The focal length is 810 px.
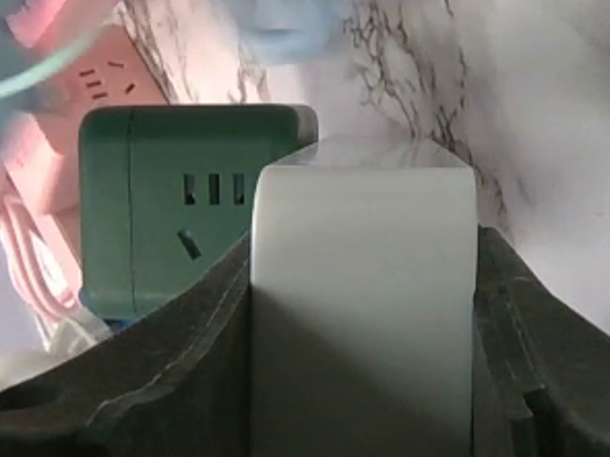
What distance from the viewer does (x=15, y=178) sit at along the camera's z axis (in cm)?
40.4

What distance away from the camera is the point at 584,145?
0.213 meters

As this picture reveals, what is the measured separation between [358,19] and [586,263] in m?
0.109

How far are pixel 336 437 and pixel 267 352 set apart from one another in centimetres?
1.5

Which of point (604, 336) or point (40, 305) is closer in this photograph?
point (604, 336)

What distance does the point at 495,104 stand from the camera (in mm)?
232

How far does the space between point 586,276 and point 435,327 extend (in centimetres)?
13.5

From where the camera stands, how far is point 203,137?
20.8 centimetres

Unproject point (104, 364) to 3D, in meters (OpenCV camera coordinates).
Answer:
(-0.021, 0.014, 0.090)

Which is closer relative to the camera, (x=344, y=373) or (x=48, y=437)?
(x=48, y=437)

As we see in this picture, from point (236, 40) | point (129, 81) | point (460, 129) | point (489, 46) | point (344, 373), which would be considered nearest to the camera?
point (344, 373)

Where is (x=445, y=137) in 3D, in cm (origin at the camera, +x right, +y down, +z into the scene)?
(4.5, -2.9, 25.4)

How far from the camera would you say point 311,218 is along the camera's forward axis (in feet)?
0.370

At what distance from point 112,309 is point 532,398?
0.522 feet

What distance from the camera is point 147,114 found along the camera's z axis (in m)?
0.214

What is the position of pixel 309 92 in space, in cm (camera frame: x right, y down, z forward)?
(0.2, -5.1, 30.0)

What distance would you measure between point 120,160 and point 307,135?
4.8cm

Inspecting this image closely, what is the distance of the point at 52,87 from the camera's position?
1.203 feet

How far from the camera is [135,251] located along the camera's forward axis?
21.3 centimetres

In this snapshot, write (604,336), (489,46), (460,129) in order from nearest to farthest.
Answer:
(604,336) < (489,46) < (460,129)

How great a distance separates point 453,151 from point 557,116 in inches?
1.72

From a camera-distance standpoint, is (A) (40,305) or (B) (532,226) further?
(A) (40,305)

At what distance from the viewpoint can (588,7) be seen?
0.195 metres
